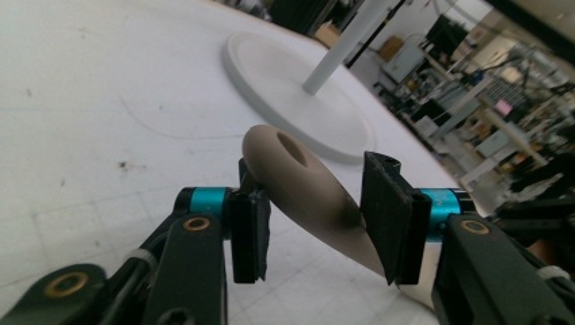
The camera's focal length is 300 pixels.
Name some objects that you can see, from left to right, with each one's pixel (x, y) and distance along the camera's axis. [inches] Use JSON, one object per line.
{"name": "white round stand base", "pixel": [269, 76], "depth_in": 11.8}
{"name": "cardboard box", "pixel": [327, 34], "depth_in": 100.7}
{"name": "cardboard box", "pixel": [388, 50], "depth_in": 182.1}
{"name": "black monitor", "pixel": [446, 34], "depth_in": 132.3}

